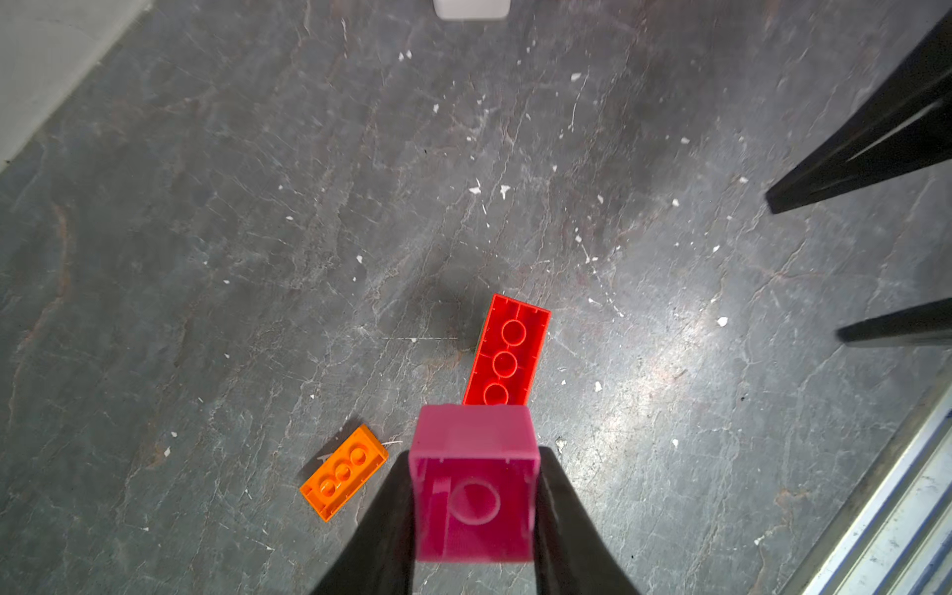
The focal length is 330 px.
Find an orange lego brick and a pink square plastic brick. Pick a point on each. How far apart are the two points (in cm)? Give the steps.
Orange lego brick: pixel (345, 472), depth ≈ 26.0 cm
Pink square plastic brick: pixel (474, 451), depth ≈ 7.3 cm
Offset in the image plane ≈ 14.4 cm
Depth offset = 26.0 - 7.3 = 18.7 cm
Distance = √(offset in the image plane² + depth offset²) = √(14.4² + 18.7²) = 23.6 cm
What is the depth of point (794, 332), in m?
0.26
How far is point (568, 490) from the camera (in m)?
0.07
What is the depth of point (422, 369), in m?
0.27
